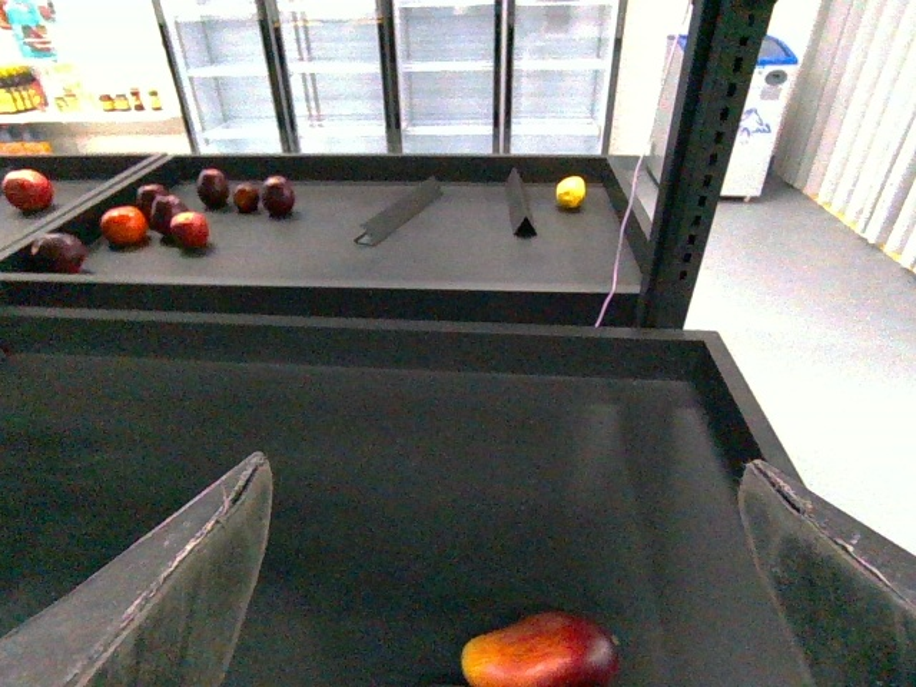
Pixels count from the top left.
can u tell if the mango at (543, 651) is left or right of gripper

right

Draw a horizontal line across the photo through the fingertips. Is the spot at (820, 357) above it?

yes

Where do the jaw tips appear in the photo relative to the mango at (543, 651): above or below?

above

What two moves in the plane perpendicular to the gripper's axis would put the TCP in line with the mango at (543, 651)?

right 57 millimetres / down 349 millimetres

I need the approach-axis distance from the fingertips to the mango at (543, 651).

185 millimetres

